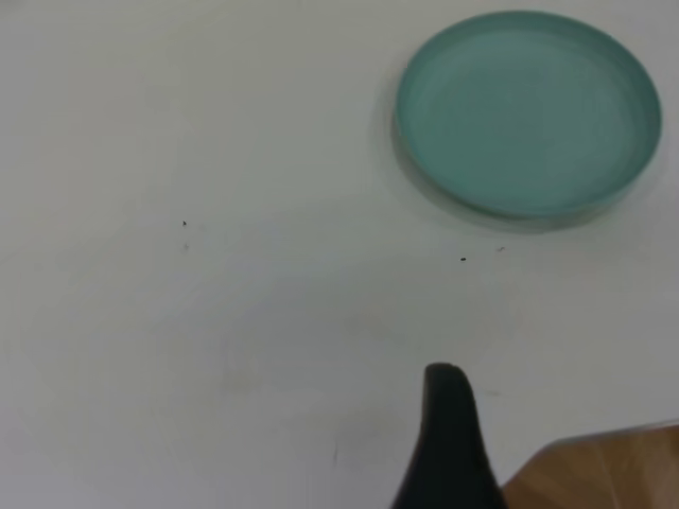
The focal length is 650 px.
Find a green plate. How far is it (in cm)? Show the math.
Location: (528, 111)
Edges: (395, 95), (655, 147)
Size in pixels = sqrt((655 - 395)**2 + (147 - 95)**2) = 265 px
Physical size ~ 20.1 cm
Depth = focal length * physical size / size in pixels = 650 * 20.1 / 265 = 49.3 cm
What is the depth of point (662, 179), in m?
0.490
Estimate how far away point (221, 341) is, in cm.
45.4
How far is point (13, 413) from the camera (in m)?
0.440
